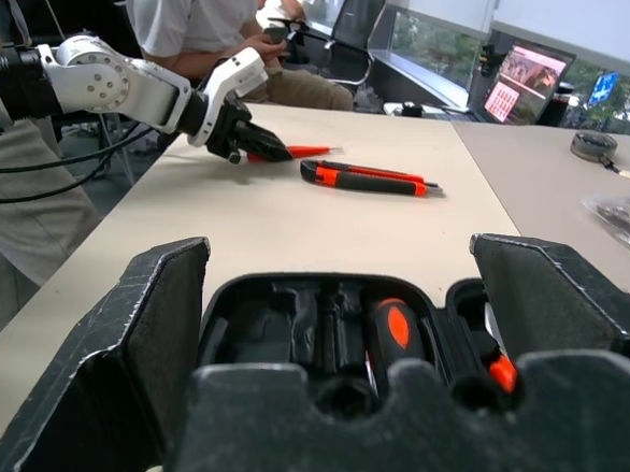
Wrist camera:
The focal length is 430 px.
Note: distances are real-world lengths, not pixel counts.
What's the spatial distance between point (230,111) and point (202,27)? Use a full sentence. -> Measured in 3D, the distance from point (230,111) to point (202,27) is 783 mm.
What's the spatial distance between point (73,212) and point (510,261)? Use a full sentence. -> Measured in 3D, the distance from point (73,212) to point (510,261) is 830 mm.
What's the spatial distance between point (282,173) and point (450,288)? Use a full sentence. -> Measured in 3D, the distance from point (282,173) to point (450,288) is 256 mm.
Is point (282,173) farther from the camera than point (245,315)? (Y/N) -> Y
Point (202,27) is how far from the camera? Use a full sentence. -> The range from the camera to point (202,27) is 1084 mm.
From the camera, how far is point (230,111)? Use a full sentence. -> The depth at point (230,111) is 445 mm.
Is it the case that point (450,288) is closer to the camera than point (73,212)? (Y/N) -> Y
